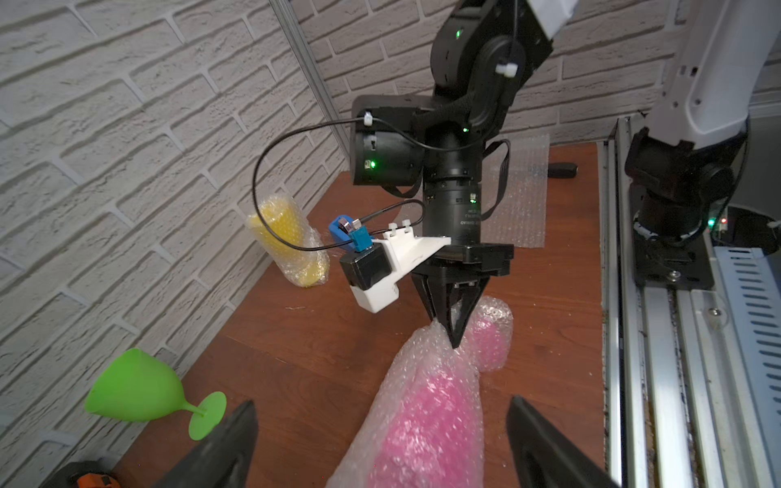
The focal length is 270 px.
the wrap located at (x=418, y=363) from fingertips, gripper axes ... right 3.0 cm; down 11.1 cm; forward 11.7 cm
